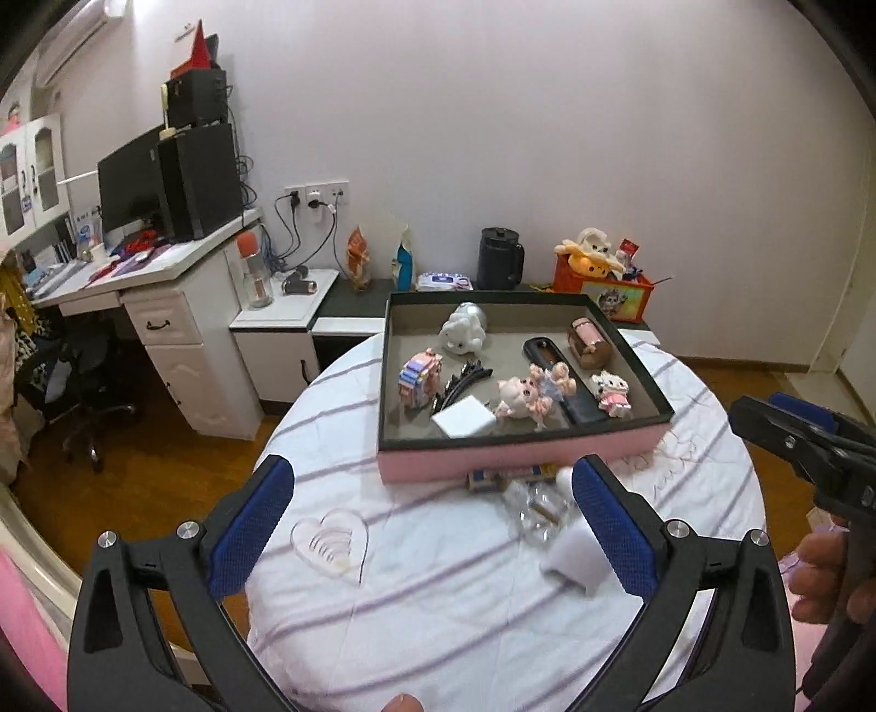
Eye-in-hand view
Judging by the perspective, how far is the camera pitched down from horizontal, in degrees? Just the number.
38

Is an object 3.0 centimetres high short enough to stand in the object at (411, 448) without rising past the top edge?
Yes

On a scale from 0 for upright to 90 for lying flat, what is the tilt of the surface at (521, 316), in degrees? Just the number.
14

